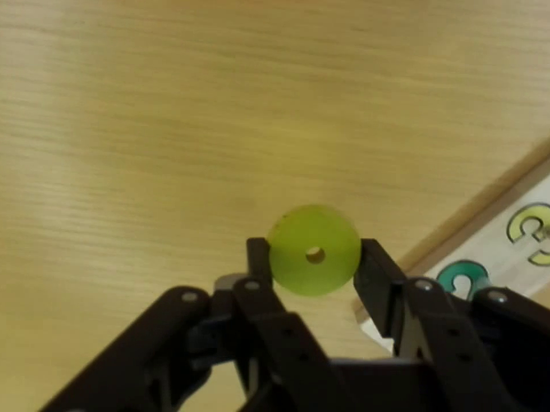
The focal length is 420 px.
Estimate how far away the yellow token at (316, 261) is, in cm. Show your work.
True span ≈ 3.5 cm
Edge pixels: (309, 205), (321, 295)
Apparent span = √((321 - 309)² + (295 - 205)²) = 91 px
Depth = focal length · true span / apparent span = 420 · 3.5 / 91 = 16.2 cm
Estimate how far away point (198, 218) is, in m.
0.236
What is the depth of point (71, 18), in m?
0.196
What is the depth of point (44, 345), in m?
0.279
